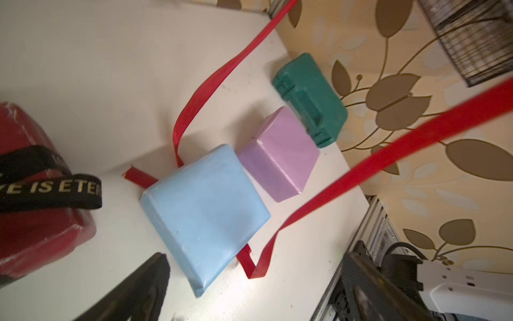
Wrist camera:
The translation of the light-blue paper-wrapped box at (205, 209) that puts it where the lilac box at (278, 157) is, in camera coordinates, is 0.107 m to the right, 0.064 m up and 0.098 m forward.
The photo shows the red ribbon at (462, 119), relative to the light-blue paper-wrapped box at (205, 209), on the right.
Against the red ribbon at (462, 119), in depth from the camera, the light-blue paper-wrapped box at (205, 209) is farther.
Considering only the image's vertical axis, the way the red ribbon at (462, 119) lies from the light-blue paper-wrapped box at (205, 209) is up.
